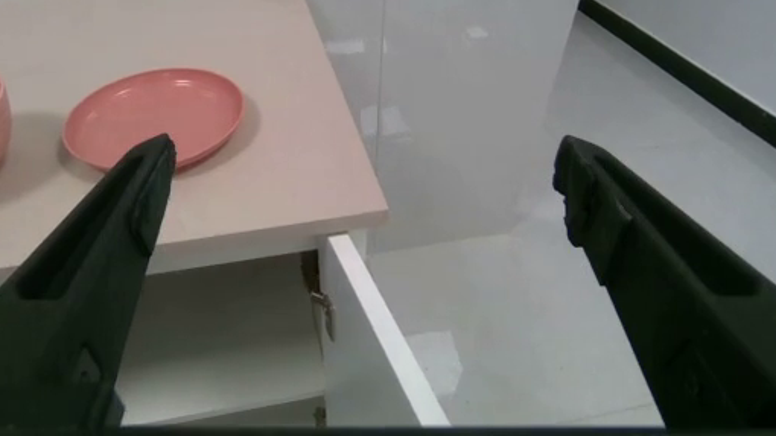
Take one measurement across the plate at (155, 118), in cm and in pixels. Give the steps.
Physical span ≈ 16.6 cm
Endpoints: (67, 120), (240, 117)
Apparent span = √((240 − 67)² + (120 − 117)²) = 173 px
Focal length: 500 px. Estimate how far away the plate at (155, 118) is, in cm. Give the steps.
Depth = focal length × physical span ÷ apparent span = 500 × 16.6 ÷ 173 = 48.0 cm
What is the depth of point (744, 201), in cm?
139.1
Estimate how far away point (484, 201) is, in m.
1.357
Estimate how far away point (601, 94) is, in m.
1.775
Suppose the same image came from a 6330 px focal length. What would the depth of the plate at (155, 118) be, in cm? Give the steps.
Depth = focal length × physical span ÷ apparent span = 6330 × 16.6 ÷ 173 = 607.4 cm
